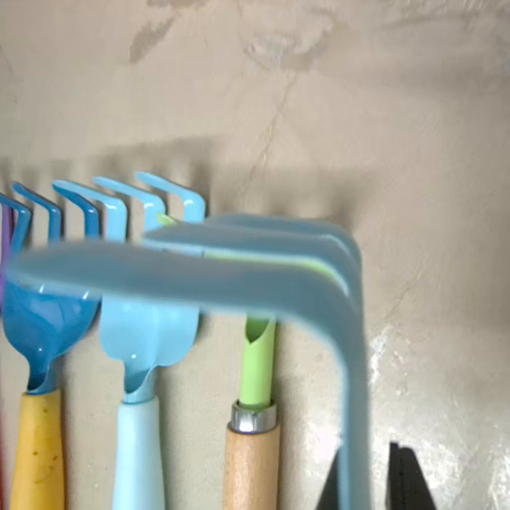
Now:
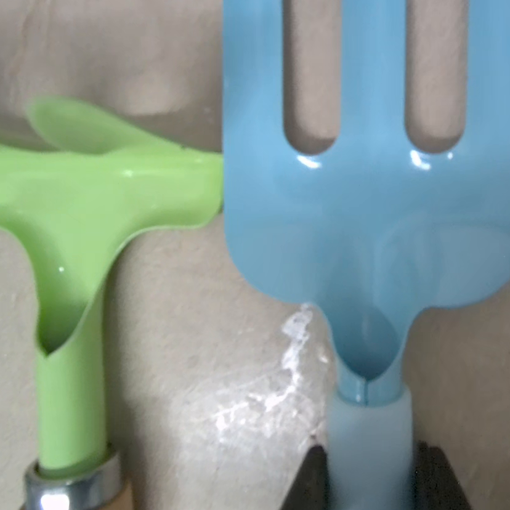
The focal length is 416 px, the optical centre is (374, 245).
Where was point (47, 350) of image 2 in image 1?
[250, 340]
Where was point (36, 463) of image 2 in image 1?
[237, 400]
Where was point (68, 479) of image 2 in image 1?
[253, 411]
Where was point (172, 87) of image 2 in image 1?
[321, 206]
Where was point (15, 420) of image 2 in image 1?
[220, 381]
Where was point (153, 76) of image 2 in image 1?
[312, 199]
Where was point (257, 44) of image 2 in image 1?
[368, 189]
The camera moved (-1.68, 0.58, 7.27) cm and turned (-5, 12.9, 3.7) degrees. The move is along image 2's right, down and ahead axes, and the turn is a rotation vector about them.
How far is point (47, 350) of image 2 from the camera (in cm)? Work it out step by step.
Match in image 1: (250, 340)
Lens distortion: small, but non-square pixels can throw off triangulation
Estimated depth ≈ 9.6 cm
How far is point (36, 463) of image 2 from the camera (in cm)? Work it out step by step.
Match in image 1: (237, 400)
Lens distortion: small, but non-square pixels can throw off triangulation
Estimated depth ≈ 9.9 cm
